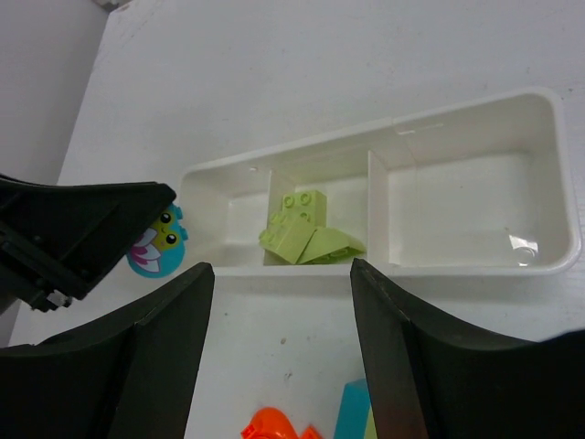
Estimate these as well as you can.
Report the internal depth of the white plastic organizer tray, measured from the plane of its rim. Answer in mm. 57 millimeters
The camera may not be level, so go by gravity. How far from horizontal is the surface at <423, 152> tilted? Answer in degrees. 86°
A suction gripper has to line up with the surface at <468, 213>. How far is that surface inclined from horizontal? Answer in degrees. 1°
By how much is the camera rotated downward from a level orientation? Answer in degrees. 53°
